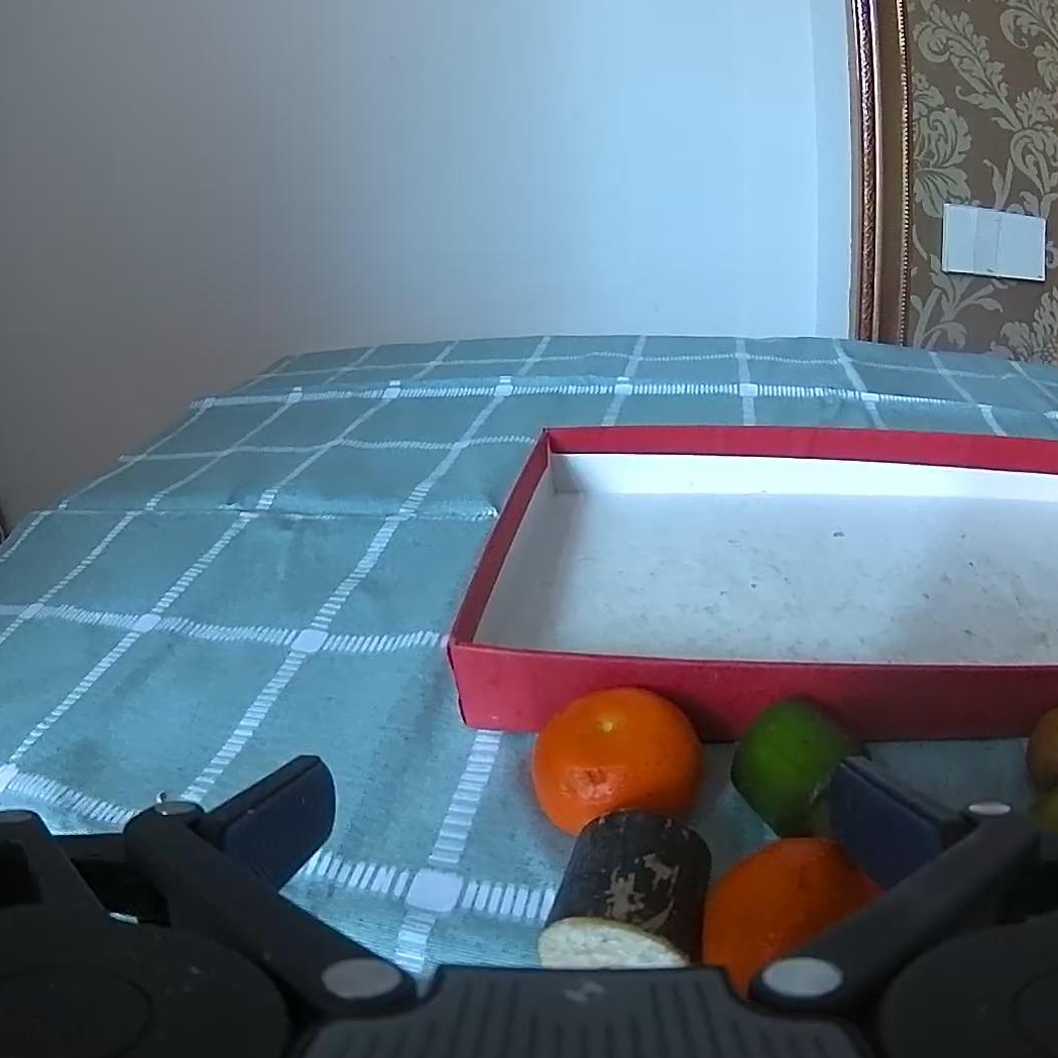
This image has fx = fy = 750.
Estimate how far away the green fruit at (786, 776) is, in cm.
19.5
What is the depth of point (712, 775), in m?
0.211
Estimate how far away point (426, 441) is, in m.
0.464
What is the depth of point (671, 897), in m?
0.144
